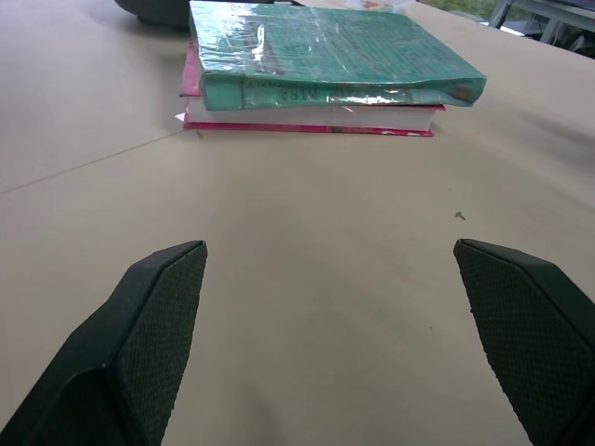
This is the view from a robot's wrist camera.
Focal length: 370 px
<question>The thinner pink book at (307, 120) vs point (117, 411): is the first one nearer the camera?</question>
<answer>No</answer>
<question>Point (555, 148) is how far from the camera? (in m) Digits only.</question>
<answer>0.324</answer>
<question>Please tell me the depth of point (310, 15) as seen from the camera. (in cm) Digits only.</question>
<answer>38.2</answer>
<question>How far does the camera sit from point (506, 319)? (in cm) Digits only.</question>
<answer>7.8</answer>
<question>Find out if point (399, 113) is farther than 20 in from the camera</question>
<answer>No</answer>
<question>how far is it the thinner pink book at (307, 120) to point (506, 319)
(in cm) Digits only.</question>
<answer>23.8</answer>
